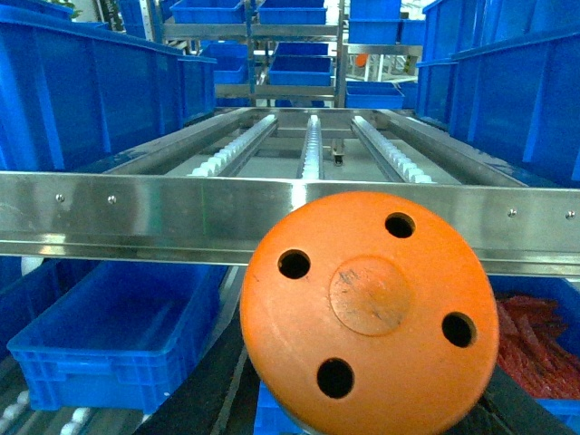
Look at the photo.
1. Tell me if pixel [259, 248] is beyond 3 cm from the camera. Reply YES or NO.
YES
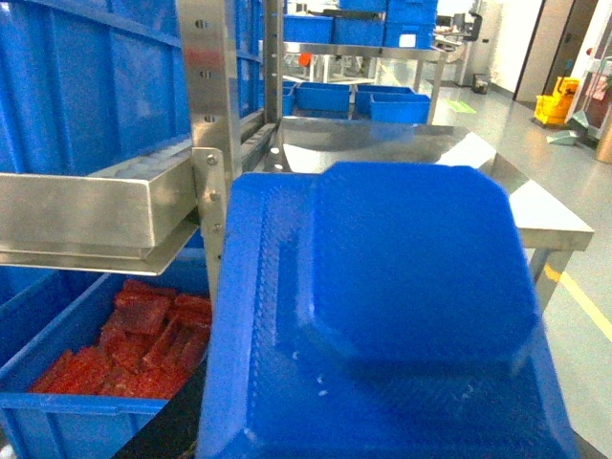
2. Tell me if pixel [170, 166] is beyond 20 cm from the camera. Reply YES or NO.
YES
